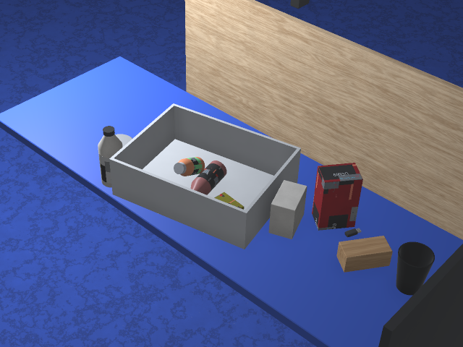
> camera to the spot at pixel 60,123 distance pls
I need it in cm.
224
> Tell which is farther away: the spot at pixel 455,14 or the cup @ 410,273.
spot at pixel 455,14
> Which is closer to where the photo was taken from, the box @ 287,209 or the spot at pixel 391,1?
box @ 287,209
